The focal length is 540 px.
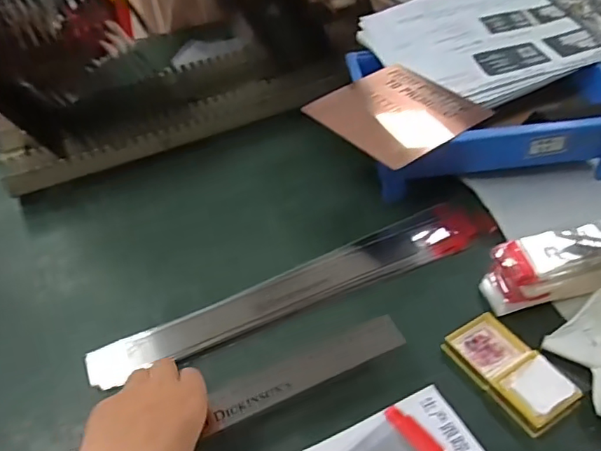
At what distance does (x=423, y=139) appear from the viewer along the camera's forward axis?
1.934 ft

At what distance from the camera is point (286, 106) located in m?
0.729

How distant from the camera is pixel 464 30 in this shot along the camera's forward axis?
0.713m

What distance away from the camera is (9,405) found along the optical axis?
464mm

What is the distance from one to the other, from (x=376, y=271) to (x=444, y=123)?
183 millimetres

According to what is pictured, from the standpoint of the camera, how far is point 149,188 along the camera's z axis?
67.9 centimetres

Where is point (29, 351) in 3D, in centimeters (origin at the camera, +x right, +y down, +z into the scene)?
(-25.6, 12.0, 51.2)

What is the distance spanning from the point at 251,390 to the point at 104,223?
31.0 cm

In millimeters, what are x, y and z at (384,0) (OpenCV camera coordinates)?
(123, -326, 821)

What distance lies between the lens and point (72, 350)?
1.685ft

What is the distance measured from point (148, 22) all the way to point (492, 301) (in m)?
0.840

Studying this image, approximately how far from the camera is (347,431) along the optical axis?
1.418 feet

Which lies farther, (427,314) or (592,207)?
(592,207)

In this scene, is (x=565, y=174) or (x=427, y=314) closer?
(x=427, y=314)

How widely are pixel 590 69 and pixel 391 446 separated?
0.513 m

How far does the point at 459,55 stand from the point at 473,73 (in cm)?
3.6

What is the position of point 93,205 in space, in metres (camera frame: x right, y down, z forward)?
(-0.250, -0.022, 0.667)

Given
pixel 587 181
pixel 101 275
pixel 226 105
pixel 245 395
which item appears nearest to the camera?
pixel 245 395

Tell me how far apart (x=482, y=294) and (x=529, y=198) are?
7.95 inches

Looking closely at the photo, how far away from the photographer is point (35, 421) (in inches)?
17.77

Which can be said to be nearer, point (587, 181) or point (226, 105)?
point (587, 181)

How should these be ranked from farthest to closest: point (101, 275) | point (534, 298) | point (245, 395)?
point (101, 275), point (534, 298), point (245, 395)

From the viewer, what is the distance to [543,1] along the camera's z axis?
74.9cm
